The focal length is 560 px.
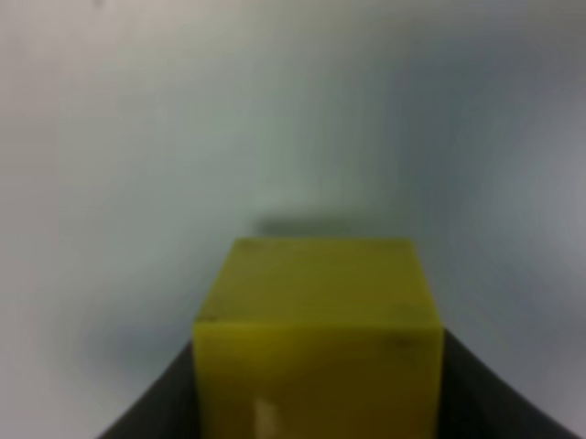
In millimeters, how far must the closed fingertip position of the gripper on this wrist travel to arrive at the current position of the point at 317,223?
37

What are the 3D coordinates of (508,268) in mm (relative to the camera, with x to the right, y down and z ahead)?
(58, 13, 153)

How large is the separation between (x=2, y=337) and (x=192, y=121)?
7.6 centimetres

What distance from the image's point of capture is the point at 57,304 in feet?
0.471

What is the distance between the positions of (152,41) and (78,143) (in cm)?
2.9

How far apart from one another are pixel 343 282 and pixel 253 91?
0.166ft

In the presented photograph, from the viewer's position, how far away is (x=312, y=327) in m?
0.094

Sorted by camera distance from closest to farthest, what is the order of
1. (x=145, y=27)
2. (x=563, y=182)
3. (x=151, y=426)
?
(x=151, y=426) → (x=145, y=27) → (x=563, y=182)

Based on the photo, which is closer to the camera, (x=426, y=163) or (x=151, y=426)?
(x=151, y=426)

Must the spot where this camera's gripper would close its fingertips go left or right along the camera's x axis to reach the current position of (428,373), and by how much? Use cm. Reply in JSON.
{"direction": "right", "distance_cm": 2.0}

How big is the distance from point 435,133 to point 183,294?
0.250 ft

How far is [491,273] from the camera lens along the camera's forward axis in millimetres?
153

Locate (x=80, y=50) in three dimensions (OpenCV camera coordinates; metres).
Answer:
(-0.047, -0.037, 0.123)

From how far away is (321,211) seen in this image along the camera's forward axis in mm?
141

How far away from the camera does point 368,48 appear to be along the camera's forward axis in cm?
12.8

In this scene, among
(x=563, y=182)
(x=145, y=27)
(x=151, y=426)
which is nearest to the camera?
(x=151, y=426)

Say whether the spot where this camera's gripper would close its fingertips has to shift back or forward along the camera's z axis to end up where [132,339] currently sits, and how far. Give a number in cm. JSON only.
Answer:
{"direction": "forward", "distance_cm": 2.9}

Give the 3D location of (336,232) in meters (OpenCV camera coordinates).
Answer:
(0.011, 0.003, 0.144)

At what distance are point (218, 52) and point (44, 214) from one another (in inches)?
2.24

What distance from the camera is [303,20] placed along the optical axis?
12.5 centimetres

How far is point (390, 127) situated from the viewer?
0.444 ft

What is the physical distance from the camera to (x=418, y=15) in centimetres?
12.7

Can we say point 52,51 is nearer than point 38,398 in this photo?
Yes

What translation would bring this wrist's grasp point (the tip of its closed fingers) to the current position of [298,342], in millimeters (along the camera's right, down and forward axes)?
(-2, -9, -26)

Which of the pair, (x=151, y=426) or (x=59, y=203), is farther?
(x=59, y=203)

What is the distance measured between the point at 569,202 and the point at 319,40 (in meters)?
0.078

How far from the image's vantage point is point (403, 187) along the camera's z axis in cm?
14.1
